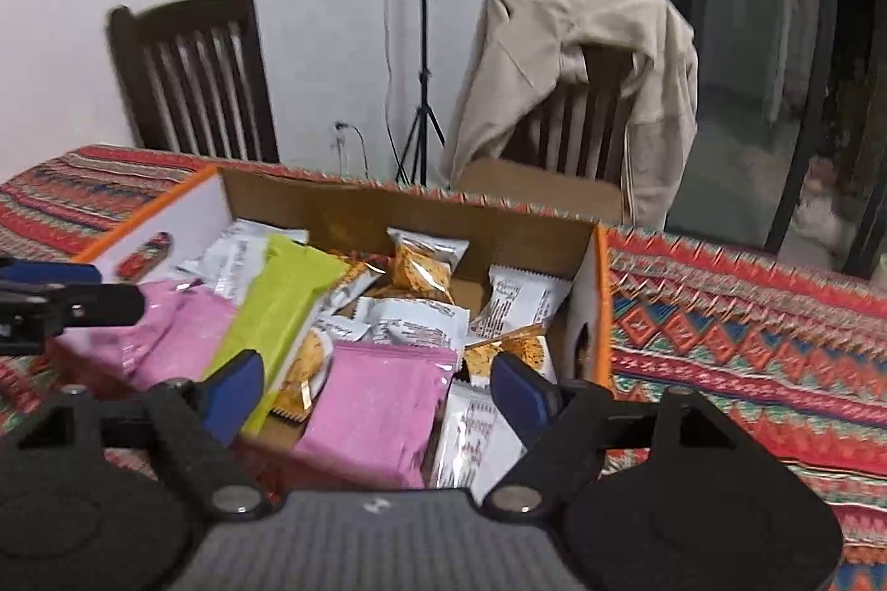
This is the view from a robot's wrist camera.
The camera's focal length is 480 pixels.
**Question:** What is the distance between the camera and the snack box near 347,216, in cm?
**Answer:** About 37.4 centimeters

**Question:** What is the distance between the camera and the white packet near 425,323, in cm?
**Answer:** About 28.5 centimeters

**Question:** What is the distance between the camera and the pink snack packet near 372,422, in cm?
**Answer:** About 23.0 centimeters

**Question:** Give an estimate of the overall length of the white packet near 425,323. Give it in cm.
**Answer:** About 7.1 centimeters

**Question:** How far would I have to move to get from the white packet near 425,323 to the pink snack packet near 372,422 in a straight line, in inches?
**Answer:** About 3.0 inches

